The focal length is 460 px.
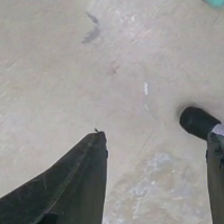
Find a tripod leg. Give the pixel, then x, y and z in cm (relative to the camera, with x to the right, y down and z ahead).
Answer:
[195,122], at (5.8, 0.7, 31.3)

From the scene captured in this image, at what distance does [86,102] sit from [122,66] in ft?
0.116

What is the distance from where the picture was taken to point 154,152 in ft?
1.103

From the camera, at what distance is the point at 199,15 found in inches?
12.05

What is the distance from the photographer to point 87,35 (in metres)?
0.298

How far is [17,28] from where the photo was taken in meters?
0.290

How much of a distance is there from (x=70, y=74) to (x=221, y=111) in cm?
11.5

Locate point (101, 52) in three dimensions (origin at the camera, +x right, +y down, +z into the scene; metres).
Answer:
(-0.007, -0.040, 0.304)

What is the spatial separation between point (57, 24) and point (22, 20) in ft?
0.070

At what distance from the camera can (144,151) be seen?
0.334 m

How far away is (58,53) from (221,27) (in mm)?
114

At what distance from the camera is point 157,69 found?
31.5 cm

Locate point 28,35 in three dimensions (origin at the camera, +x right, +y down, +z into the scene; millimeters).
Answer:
(-52, -49, 292)

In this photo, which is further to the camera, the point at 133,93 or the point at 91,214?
the point at 133,93

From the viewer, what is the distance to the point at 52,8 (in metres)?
0.289

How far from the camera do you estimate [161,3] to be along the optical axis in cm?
29.9
